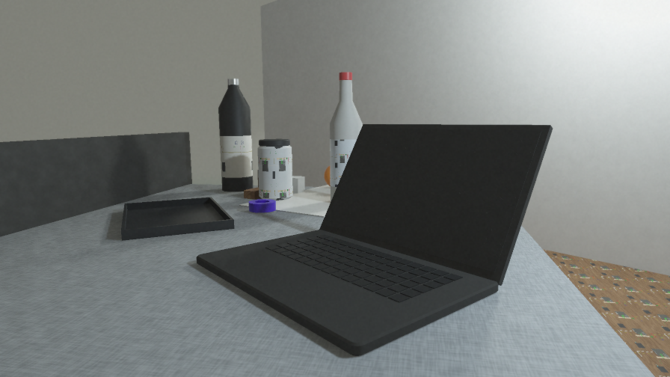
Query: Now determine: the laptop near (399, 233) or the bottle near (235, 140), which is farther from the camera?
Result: The bottle.
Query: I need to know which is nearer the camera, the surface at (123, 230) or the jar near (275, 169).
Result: The surface at (123, 230).
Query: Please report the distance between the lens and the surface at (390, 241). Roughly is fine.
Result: Around 65 centimeters.
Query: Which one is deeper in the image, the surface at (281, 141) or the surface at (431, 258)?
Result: The surface at (281, 141).
